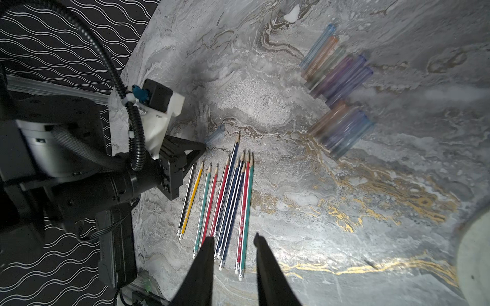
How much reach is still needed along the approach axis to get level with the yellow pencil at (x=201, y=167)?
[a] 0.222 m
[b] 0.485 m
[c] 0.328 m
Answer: a
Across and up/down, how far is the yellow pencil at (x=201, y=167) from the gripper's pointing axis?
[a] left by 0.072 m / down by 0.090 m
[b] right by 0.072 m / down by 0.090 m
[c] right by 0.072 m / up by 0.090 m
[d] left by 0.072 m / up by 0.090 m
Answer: a
